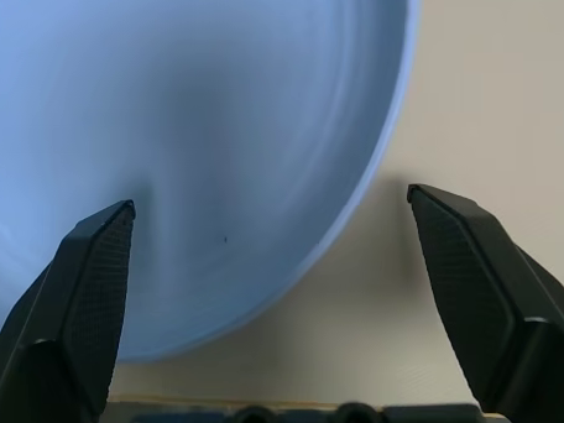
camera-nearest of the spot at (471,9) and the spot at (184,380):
the spot at (471,9)
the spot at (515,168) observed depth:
149 mm
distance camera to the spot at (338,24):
154 mm
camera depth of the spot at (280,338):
170 mm
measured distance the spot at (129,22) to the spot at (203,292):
100 mm
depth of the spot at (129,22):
168 mm
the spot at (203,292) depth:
164 mm
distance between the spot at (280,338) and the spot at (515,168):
91 mm
